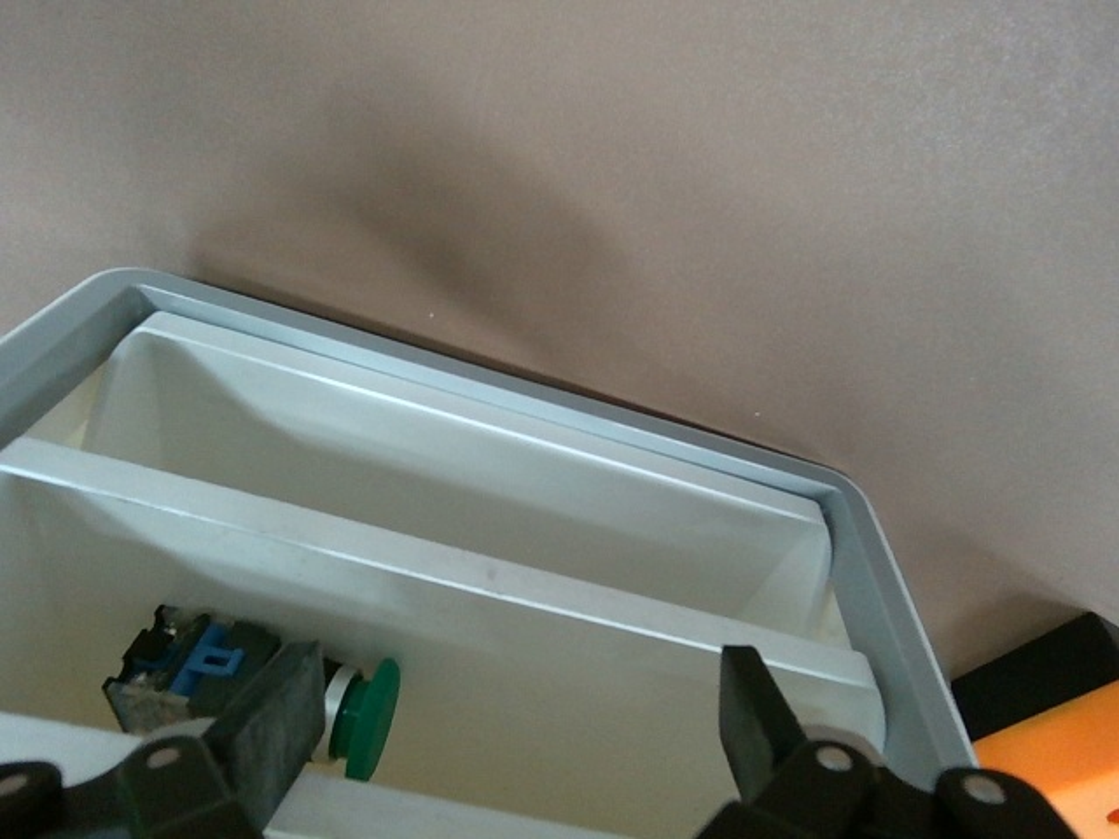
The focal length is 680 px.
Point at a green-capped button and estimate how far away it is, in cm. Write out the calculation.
Pixel: (361, 717)
Opposite edges: (338, 707), (390, 725)
Size in pixels = sqrt((390 - 338)**2 + (725 - 707)**2) = 55 px
Actual size ~ 1.7 cm
Depth = focal length * actual size / size in pixels = 680 * 1.7 / 55 = 21.0 cm
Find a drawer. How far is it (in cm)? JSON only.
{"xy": [525, 395], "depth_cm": 24.0}
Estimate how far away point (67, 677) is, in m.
0.215
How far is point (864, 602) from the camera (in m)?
0.228
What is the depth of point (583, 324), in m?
0.239
